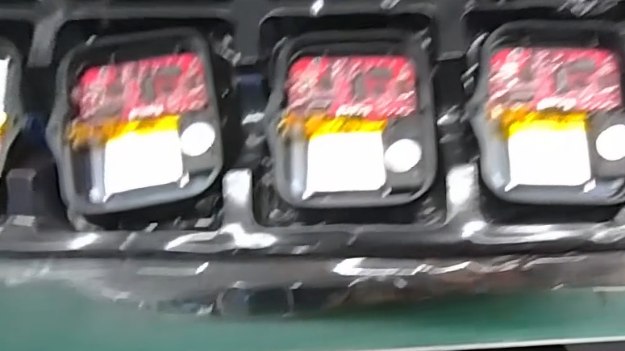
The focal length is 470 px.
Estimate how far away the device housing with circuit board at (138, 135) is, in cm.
11.3
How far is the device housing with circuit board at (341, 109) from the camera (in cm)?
11.2
